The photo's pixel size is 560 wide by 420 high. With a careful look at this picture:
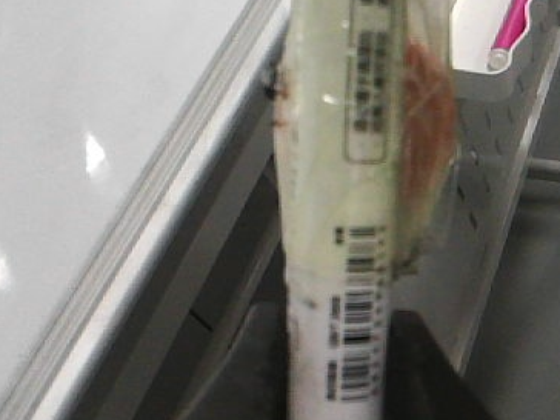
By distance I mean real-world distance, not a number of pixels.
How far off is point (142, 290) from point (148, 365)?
0.027 metres

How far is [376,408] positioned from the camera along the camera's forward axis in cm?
9.8

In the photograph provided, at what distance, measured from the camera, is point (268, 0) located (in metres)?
0.293

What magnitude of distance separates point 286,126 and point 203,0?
0.205m

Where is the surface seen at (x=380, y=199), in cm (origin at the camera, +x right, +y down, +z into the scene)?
(1.2, -0.1, 9.0)

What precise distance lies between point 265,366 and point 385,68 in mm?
39

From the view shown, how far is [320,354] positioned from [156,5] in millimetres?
209

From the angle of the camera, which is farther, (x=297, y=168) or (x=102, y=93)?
(x=102, y=93)

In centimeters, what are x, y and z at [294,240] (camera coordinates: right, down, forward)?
(0.2, 0.4, 9.4)

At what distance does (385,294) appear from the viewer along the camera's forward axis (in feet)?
0.310

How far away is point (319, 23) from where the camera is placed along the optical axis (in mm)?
85

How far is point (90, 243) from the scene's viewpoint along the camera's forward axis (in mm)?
250

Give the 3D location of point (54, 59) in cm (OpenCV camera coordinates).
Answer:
(-7.5, -5.0, 25.7)

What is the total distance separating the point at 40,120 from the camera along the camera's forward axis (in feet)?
0.825

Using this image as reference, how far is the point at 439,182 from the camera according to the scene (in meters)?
0.103

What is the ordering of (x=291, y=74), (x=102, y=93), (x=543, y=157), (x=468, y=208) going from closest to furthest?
(x=291, y=74) → (x=102, y=93) → (x=468, y=208) → (x=543, y=157)

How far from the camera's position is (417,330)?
10.6 cm

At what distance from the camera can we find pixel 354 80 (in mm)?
86

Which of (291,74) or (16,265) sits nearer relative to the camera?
(291,74)

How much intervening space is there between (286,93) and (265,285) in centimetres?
29.5

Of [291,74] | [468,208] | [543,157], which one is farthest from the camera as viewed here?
[543,157]

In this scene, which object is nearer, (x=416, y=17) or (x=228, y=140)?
(x=416, y=17)
